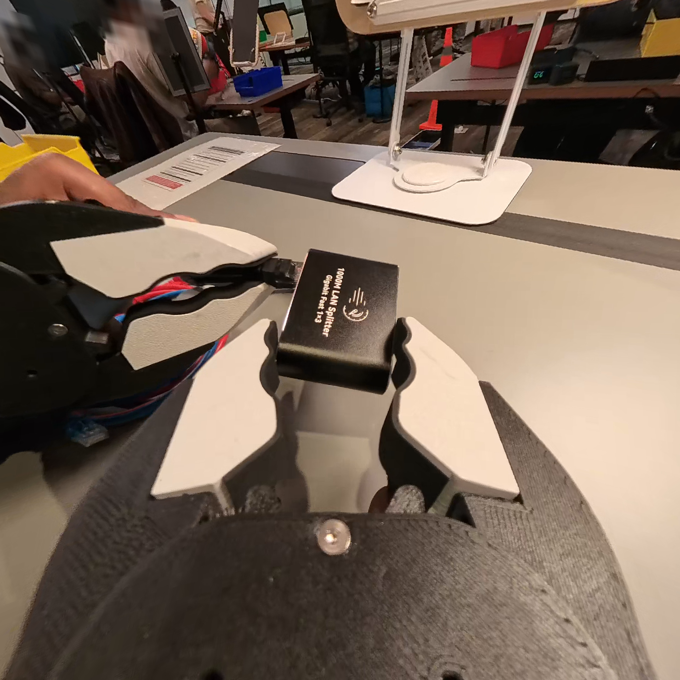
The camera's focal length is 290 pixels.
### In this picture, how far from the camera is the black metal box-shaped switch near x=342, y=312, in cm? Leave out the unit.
14.0

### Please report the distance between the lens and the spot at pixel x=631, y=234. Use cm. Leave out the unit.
26.5

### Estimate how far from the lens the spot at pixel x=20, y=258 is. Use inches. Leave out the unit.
4.2

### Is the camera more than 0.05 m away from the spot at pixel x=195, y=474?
Yes.

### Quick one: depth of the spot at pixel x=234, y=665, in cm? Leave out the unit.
3.7

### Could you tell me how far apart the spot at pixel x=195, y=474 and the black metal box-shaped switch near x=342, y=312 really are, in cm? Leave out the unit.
9.4

